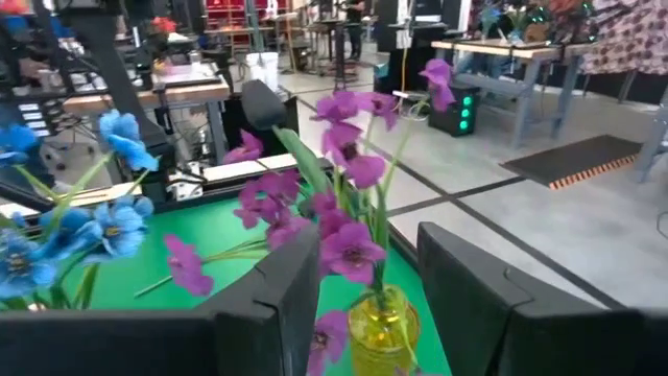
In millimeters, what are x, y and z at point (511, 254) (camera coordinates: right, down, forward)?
(945, 367, 1765)

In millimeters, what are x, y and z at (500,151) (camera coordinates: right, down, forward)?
(1476, -287, 2952)

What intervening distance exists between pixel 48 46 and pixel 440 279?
222.5 cm

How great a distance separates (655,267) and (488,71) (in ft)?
7.453

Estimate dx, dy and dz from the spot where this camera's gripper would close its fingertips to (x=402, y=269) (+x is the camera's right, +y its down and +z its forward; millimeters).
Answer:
(93, 109, 393)

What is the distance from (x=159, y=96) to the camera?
1695 mm

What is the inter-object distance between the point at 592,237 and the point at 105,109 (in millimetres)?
2667

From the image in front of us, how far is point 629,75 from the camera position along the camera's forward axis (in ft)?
12.437

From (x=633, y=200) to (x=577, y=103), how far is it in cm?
245.7

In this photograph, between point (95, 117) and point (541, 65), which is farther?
point (541, 65)

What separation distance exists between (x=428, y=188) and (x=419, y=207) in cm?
27.1

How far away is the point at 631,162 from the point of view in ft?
8.743

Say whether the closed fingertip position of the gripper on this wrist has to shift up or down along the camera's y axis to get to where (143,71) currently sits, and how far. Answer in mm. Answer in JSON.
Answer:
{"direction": "up", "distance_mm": 607}

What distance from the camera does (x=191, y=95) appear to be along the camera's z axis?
1777 millimetres

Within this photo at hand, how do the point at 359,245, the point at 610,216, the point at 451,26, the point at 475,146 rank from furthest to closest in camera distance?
1. the point at 451,26
2. the point at 475,146
3. the point at 610,216
4. the point at 359,245

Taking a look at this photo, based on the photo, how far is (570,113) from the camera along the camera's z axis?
3792mm

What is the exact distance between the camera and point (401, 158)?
2.919m

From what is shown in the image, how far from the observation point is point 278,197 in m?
0.223

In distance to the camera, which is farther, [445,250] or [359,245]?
[359,245]

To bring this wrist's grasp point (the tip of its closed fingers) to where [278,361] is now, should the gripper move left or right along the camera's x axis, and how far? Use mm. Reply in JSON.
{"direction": "left", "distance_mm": 20}

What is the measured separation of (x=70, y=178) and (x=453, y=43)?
3.630 m

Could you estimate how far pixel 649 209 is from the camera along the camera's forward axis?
2.077 metres

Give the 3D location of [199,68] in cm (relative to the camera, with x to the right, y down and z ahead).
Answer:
(-91.6, -80.1, 231.3)

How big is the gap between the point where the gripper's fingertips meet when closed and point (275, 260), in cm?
3.9

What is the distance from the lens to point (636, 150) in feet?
9.354

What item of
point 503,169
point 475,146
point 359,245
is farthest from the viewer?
point 475,146
